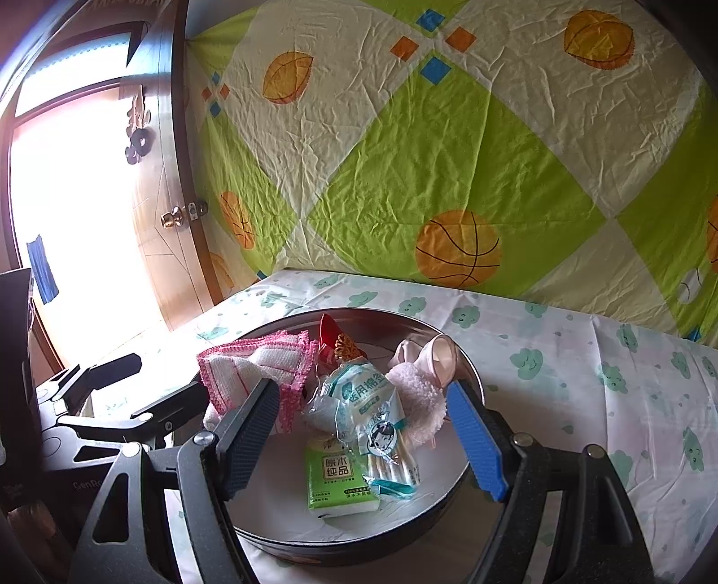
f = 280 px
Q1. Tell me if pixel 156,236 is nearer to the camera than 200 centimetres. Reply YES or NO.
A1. YES.

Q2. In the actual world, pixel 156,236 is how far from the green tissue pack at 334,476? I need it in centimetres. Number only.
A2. 114

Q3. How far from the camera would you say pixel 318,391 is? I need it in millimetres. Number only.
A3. 211

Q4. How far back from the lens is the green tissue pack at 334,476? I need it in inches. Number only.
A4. 7

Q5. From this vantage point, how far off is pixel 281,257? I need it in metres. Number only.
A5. 0.66

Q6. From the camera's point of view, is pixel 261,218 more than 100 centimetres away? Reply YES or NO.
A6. NO.

